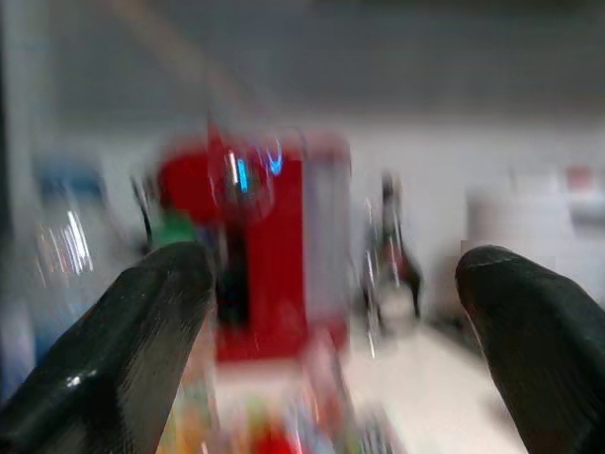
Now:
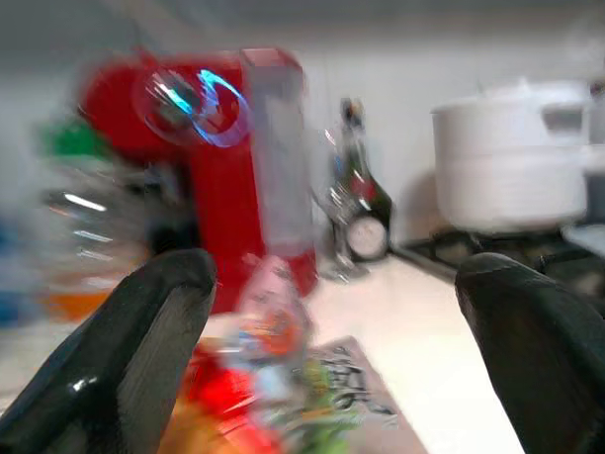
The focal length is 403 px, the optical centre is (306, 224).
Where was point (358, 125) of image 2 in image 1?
[396, 200]
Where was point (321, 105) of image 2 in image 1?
[362, 177]
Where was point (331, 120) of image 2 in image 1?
[370, 191]
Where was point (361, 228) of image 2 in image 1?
[392, 294]
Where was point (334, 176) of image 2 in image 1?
[370, 244]
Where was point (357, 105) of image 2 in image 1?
[396, 183]
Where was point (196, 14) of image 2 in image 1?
[258, 93]
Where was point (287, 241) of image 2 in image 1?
[325, 307]
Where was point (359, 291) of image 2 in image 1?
[388, 359]
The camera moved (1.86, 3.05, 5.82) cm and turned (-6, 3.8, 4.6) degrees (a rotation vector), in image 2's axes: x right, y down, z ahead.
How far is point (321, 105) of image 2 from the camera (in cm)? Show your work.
Match in image 1: (362, 177)
Lens distortion: small
Without the rotation = (362, 177) rotated by (6, -3.8, -4.6) degrees = (330, 131)
Shift in y = 131 - 105 = 26 px
Pixels from centre = 131 - 224 = -93 px
Depth = (focal length * move down - pixels from centre * move ahead) / shift = (403 * 3.05 - (-93) * 5.82) / 26 = (1229.15 - (-541.26)) / 26 = 1770.41 / 26 = 68.1 cm
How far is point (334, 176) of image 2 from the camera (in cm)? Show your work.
Match in image 1: (370, 244)
Lens distortion: small
Without the rotation = (370, 244) rotated by (6, -3.8, -4.6) degrees = (343, 198)
Shift in y = 198 - 176 = 22 px
Pixels from centre = 198 - 224 = -26 px
Depth = (focal length * move down - pixels from centre * move ahead) / shift = (403 * 3.05 - (-26) * 5.82) / 22 = (1229.15 - (-151.32)) / 22 = 1380.47 / 22 = 62.7 cm
